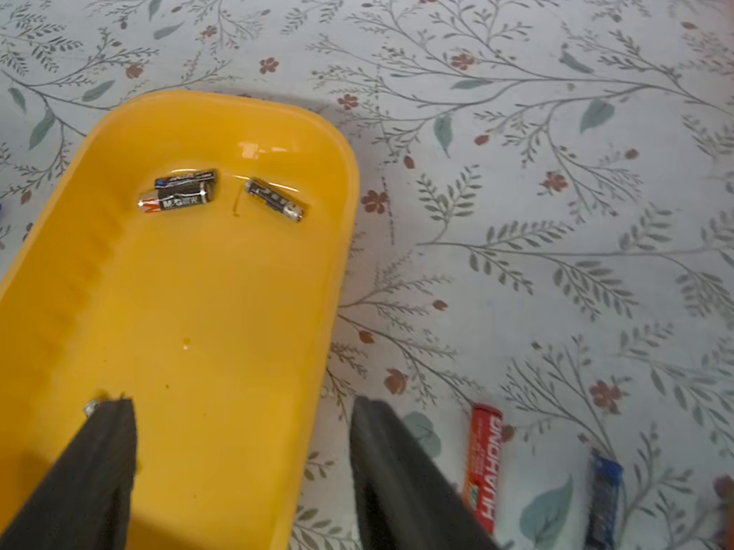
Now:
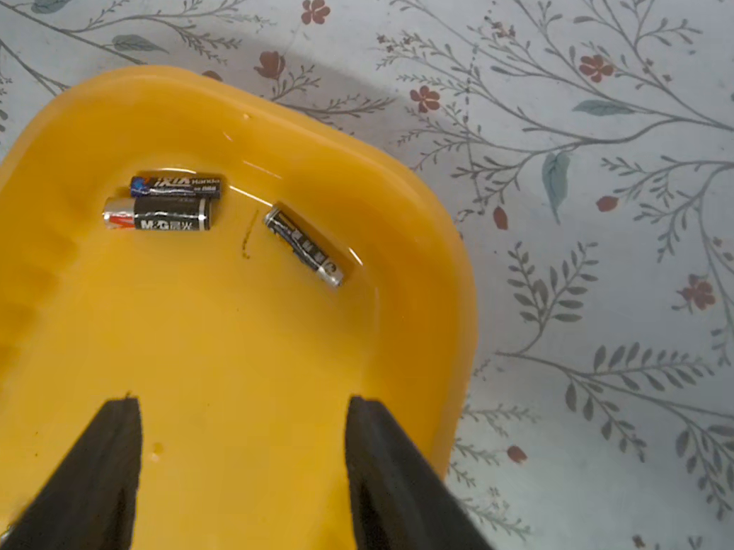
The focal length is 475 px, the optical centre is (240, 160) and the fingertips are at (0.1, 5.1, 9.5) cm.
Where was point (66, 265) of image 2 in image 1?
[117, 241]
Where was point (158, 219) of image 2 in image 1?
[174, 199]
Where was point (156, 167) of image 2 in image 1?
[171, 170]
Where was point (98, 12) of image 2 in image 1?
[125, 93]
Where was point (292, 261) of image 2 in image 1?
[266, 210]
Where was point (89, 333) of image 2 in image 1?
[135, 282]
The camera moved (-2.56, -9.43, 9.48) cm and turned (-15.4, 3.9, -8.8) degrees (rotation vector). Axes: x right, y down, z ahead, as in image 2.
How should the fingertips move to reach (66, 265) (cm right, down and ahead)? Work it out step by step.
Match in image 1: (117, 241)
Lens distortion: small
With the camera's turn undone = (117, 241) rotated by (15.4, -3.9, 8.8) degrees = (81, 91)
Disparity in y = 91 - 265 = -174 px
Pixels from centre = 91 - 160 = -69 px
Depth = (focal length * move down - pixels from centre * move ahead) / disparity = (475 * (-9.43) - (-69) * 9.48) / (-174) = (-4479.25 - (-654.12)) / (-174) = -3825.13 / (-174) = 22.0 cm
Right of the camera: about -8.1 cm
Down from the camera: about 4.6 cm
Offset = (right, down, depth) - fingertips = (-8.1, 4.6, 22.0) - (0.1, 5.1, 9.5) = (-8.2, -0.5, 12.5) cm
If I closed now, would that point be between the fingertips? no
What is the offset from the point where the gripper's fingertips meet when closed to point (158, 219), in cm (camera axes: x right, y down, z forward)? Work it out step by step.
Match in image 1: (174, 199)
Lens distortion: small
With the camera's turn undone = (174, 199) rotated by (15.4, -3.9, 8.8) degrees = (144, 57)
Disparity in y = 57 - 219 = -162 px
Pixels from centre = 57 - 160 = -103 px
Depth = (focal length * move down - pixels from centre * move ahead) / disparity = (475 * (-9.43) - (-103) * 9.48) / (-162) = (-4479.25 - (-976.44)) / (-162) = -3502.81 / (-162) = 21.6 cm
Right of the camera: about -3.8 cm
Down from the camera: about 2.5 cm
Offset = (right, down, depth) - fingertips = (-3.8, 2.5, 21.6) - (0.1, 5.1, 9.5) = (-3.9, -2.6, 12.1) cm
If I closed now, would that point be between the fingertips? no
